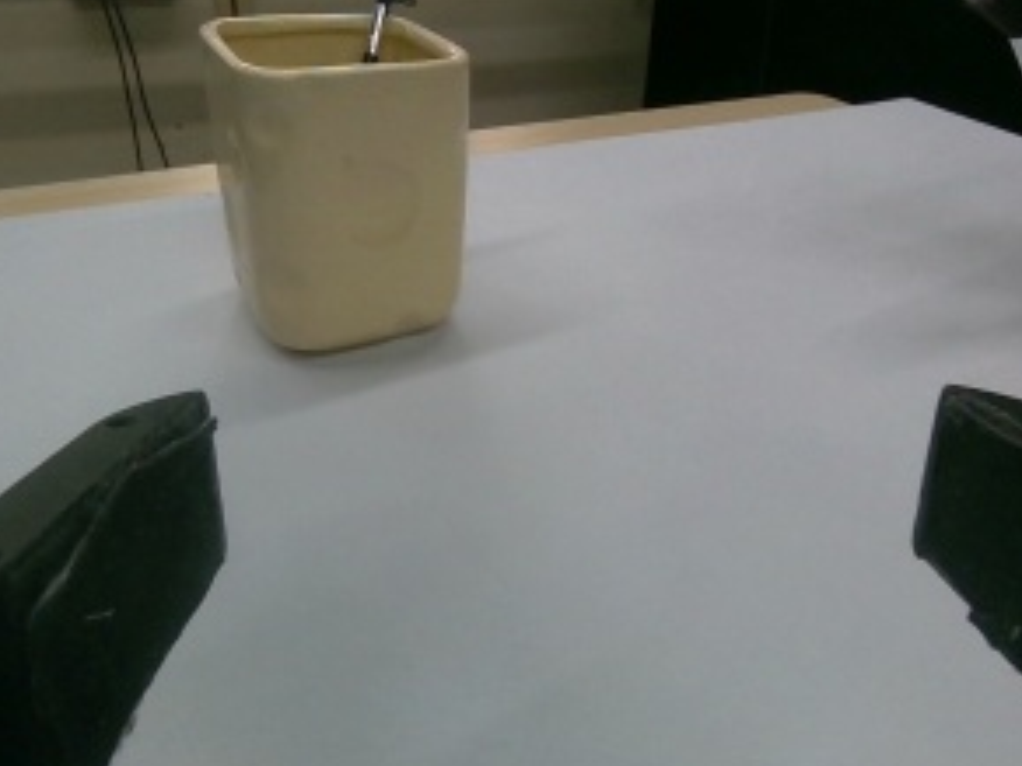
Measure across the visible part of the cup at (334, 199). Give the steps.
Actual span: about 13.3 cm
Edge pixels: (334, 15), (334, 348)
Span in the image = 348 - 15 = 333 px
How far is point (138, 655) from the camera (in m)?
0.072
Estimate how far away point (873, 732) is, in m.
0.184
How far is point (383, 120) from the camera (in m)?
0.250
